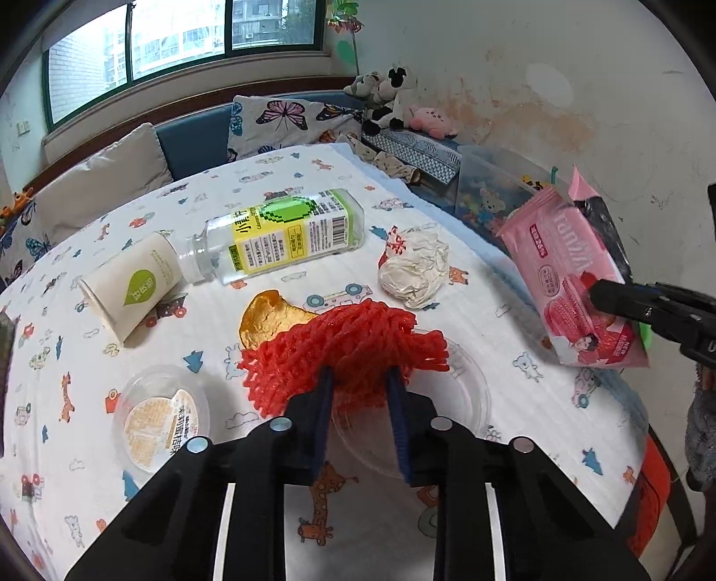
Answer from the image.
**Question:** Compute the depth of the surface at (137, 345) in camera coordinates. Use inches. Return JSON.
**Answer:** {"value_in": 7}

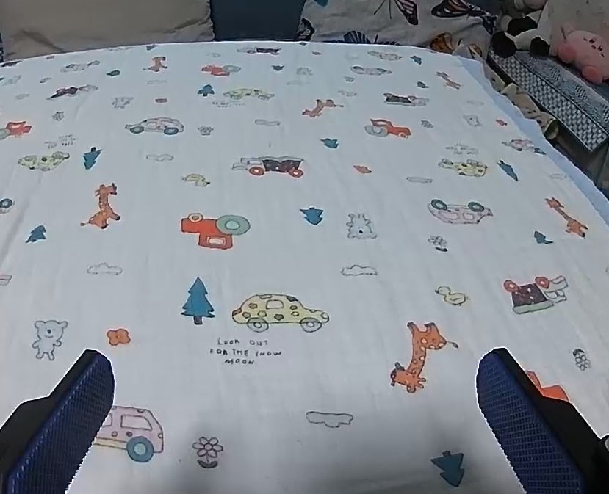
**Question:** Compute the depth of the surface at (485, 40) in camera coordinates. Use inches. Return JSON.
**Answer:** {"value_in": 48}

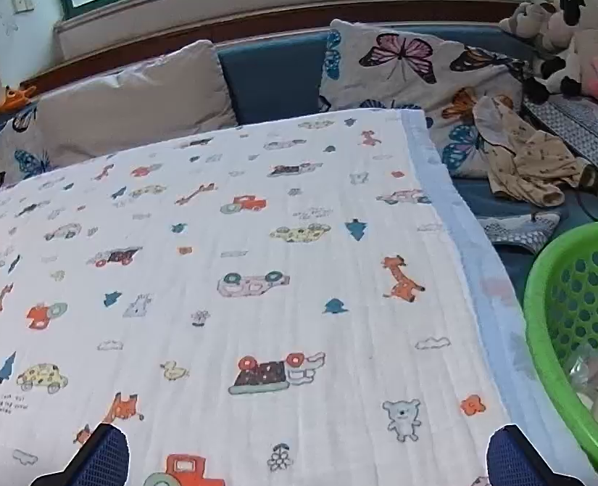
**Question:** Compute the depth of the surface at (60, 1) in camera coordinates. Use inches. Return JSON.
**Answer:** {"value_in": 71}

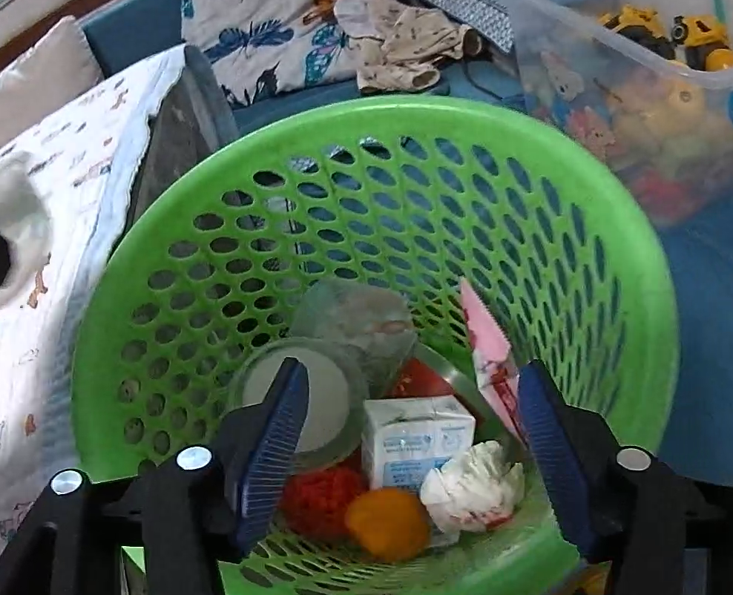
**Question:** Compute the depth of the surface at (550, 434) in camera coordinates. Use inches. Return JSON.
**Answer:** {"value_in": 4}

